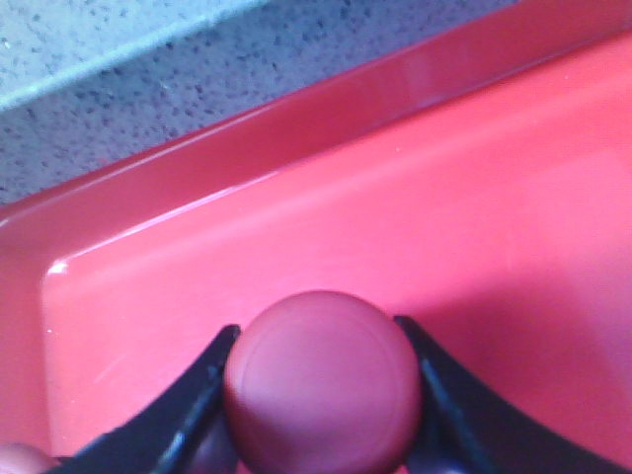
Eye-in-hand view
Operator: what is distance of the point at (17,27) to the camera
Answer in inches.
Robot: The depth is 5.5 inches.
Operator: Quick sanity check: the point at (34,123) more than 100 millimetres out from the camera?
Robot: yes
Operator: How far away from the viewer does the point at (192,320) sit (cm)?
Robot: 20.0 centimetres from the camera.
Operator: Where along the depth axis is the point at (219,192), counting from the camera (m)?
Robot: Around 0.212 metres.
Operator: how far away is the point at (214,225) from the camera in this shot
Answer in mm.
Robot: Around 212 millimetres.
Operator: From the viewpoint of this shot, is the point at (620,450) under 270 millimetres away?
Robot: yes
